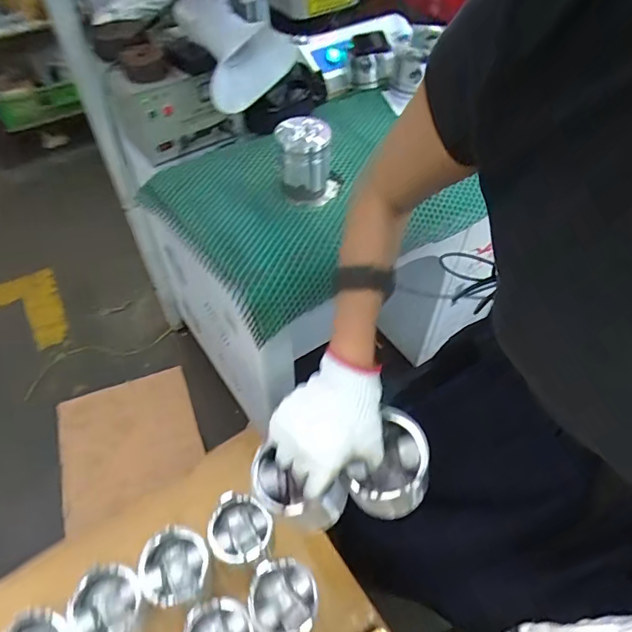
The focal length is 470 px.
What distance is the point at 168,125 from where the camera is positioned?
892 mm

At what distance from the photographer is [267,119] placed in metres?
1.016

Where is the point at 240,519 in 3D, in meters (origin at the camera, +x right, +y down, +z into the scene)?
(-0.115, 0.309, 0.720)

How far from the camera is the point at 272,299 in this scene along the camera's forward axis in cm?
73.6

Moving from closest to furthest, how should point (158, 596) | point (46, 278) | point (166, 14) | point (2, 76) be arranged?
point (158, 596), point (166, 14), point (46, 278), point (2, 76)

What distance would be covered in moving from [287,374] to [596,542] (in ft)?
2.669

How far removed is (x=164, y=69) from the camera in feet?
2.663

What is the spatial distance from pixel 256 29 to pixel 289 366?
707mm

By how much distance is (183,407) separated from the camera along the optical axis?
4.837 feet

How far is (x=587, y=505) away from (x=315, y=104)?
942mm

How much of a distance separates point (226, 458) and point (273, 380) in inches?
11.08

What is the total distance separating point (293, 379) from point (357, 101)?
26.61 inches

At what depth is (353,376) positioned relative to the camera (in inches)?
17.69

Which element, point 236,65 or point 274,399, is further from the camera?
point 274,399

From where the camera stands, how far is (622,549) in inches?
16.58

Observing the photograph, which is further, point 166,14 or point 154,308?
point 154,308

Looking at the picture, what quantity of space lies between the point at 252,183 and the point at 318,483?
60.0cm

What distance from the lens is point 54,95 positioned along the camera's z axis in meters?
2.018

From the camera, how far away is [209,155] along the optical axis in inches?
38.36

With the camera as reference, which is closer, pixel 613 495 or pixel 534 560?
pixel 613 495

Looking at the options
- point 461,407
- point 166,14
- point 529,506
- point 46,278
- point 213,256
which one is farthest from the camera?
point 46,278

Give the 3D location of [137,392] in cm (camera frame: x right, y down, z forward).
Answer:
(-56.3, 24.2, 149.6)

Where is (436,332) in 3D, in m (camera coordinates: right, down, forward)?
(0.341, 0.045, 1.342)
